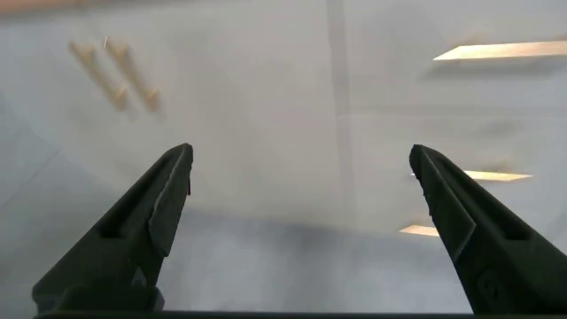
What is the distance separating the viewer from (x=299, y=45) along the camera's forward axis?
0.367 metres

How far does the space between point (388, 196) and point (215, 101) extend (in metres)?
0.354

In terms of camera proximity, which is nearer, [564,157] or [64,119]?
[564,157]

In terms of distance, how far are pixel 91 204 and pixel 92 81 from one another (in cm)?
53.7

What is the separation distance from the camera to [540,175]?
42.1 centimetres

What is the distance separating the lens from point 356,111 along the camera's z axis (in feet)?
1.381

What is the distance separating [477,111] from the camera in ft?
1.223

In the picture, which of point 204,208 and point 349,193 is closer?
point 349,193

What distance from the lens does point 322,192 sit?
58.8 centimetres

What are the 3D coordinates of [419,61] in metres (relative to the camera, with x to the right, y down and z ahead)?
(0.164, -0.116, 0.345)

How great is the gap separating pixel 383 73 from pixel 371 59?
2.4 centimetres

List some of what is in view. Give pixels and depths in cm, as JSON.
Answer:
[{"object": "door handles", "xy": [132, 73], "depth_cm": 47.3}]

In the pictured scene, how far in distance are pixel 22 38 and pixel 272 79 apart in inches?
17.00

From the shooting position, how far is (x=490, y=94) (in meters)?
0.352

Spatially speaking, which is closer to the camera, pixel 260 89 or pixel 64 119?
pixel 260 89

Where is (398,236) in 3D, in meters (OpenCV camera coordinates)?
(0.255, 0.169, 0.634)

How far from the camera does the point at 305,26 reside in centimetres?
34.7

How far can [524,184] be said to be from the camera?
44.0 centimetres
